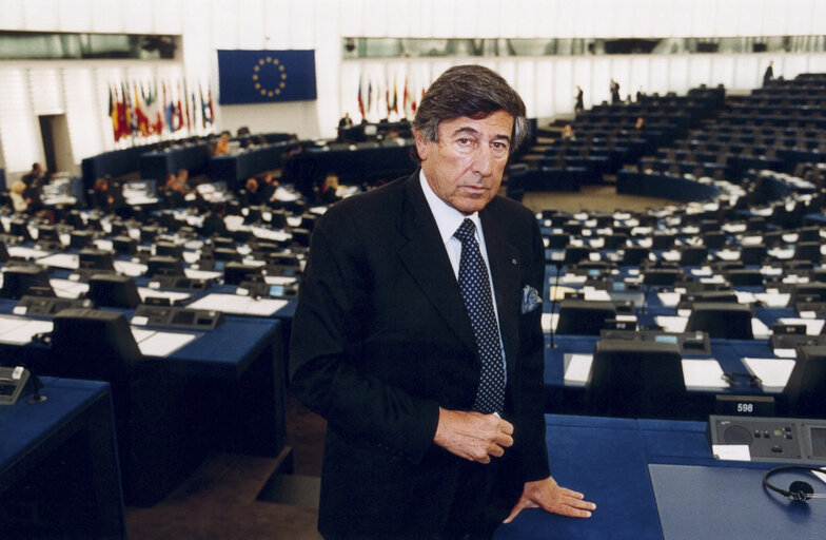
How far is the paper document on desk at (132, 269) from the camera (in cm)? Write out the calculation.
Edge pixels: (113, 266), (146, 271)
Physical span ~ 30.5 cm
Span in pixels = sqrt((146 - 113)**2 + (271 - 266)**2) = 33 px
Focal length ~ 660 px
Distance from the camera = focal length * physical span / span in pixels = 660 * 30.5 / 33 = 610.0 cm
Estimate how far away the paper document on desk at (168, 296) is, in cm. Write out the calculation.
Edge pixels: (138, 293), (191, 298)
Physical span ~ 37.1 cm
Span in pixels = sqrt((191 - 138)**2 + (298 - 293)**2) = 53 px
Distance from the camera = focal length * physical span / span in pixels = 660 * 37.1 / 53 = 462.0 cm
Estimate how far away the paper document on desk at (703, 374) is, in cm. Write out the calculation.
Edge pixels: (684, 383), (729, 384)
Physical span ~ 22.5 cm
Span in pixels = sqrt((729 - 684)**2 + (384 - 383)**2) = 45 px
Distance from the camera = focal length * physical span / span in pixels = 660 * 22.5 / 45 = 330.0 cm
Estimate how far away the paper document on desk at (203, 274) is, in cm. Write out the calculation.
Edge pixels: (184, 272), (221, 276)
Physical span ~ 32.3 cm
Span in pixels = sqrt((221 - 184)**2 + (276 - 272)**2) = 37 px
Distance from the camera = focal length * physical span / span in pixels = 660 * 32.3 / 37 = 576.2 cm
